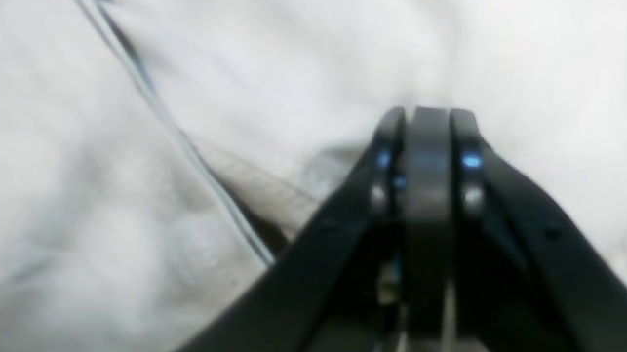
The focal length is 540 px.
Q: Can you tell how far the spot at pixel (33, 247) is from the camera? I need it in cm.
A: 11.9
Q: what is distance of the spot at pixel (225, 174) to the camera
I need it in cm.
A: 12.1
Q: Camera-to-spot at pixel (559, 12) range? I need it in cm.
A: 11.5
